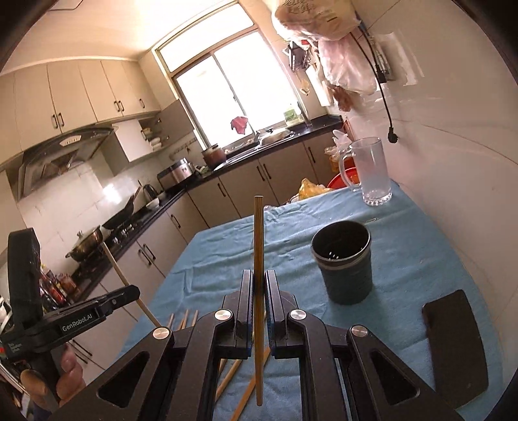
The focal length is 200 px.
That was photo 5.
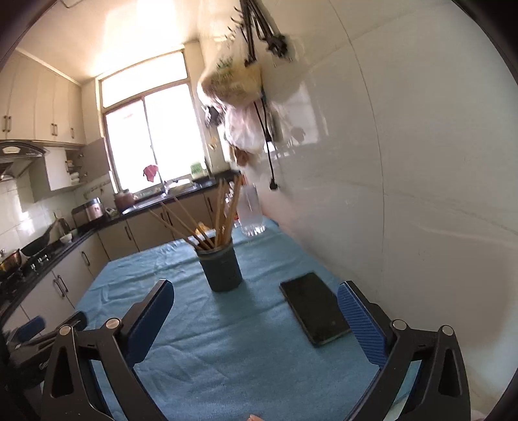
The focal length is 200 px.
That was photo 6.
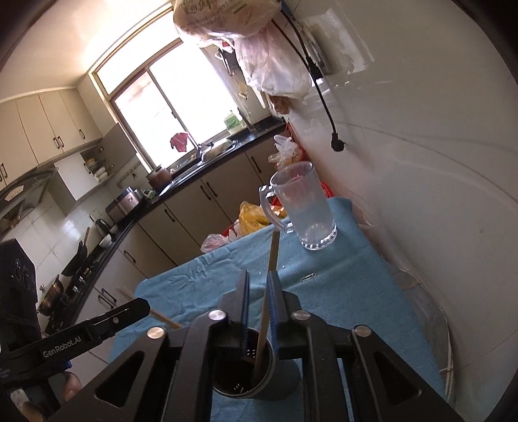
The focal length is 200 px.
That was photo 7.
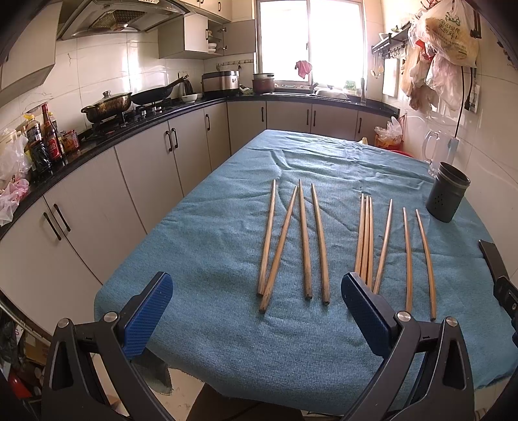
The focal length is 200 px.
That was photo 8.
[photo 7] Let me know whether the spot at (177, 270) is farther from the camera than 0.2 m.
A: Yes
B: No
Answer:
A
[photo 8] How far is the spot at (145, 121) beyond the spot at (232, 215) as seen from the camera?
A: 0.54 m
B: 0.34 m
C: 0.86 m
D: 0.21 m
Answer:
A
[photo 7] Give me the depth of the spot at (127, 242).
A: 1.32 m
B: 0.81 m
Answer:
A
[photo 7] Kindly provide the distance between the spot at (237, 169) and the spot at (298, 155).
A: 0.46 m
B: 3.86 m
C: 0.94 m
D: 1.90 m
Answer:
A
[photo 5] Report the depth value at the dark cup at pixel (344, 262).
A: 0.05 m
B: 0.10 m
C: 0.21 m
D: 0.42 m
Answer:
C
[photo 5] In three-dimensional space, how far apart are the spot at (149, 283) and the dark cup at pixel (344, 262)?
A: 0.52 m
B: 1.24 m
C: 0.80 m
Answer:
B
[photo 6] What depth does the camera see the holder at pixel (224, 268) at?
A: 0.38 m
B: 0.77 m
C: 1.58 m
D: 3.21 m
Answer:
A
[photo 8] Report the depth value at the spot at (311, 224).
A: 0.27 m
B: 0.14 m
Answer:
A
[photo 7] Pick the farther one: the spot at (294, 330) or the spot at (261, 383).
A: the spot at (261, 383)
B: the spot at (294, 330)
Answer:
A
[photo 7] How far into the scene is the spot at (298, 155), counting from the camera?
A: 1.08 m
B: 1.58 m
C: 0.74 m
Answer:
A
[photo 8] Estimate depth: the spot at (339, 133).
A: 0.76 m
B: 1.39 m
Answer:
B
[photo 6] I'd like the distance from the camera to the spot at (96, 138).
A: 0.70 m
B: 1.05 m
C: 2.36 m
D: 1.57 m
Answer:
D
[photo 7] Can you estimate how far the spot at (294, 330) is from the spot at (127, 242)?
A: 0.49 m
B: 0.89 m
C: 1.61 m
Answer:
C
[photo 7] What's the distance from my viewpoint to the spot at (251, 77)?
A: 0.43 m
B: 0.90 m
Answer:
A
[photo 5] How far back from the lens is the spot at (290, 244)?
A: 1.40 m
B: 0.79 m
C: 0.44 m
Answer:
C
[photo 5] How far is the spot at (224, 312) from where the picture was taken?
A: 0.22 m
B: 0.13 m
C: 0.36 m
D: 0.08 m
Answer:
D
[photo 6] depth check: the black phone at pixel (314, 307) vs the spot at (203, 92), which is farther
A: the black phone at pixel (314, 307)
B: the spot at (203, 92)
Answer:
B
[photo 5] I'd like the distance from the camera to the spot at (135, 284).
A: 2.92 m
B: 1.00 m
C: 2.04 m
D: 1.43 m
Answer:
B
